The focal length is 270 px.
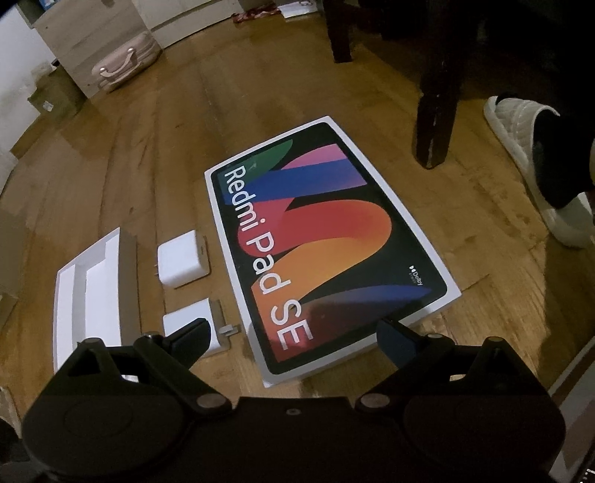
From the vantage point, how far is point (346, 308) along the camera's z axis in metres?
0.209

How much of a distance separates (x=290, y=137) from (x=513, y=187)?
0.920 feet

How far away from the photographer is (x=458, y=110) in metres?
0.322

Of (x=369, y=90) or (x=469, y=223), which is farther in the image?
(x=369, y=90)

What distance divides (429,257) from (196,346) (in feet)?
0.602

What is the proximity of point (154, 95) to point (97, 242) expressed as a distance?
51.2 centimetres

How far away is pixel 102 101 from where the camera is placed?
2.537 ft

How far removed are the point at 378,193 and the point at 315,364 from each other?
16.1 cm

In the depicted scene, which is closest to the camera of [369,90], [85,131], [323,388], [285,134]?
[323,388]

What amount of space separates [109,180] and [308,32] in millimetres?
612

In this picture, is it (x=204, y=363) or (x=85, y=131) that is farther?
(x=85, y=131)

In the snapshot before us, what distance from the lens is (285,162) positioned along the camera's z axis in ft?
0.956

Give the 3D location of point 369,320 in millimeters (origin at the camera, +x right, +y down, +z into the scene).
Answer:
(58, 46, 200)

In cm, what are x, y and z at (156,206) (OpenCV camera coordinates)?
(-20.4, -8.0, 37.9)

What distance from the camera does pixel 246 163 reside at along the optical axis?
30.5 centimetres

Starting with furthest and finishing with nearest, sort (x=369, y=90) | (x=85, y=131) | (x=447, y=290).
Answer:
(x=85, y=131) > (x=369, y=90) > (x=447, y=290)

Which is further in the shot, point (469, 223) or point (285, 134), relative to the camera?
point (285, 134)

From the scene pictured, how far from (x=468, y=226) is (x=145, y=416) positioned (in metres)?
0.304

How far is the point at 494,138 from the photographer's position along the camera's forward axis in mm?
285

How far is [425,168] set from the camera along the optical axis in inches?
11.40

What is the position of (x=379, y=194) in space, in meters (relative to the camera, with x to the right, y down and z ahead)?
(0.080, -0.060, 0.245)

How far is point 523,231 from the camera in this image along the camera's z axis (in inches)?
8.94

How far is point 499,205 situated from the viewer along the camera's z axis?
0.812 feet
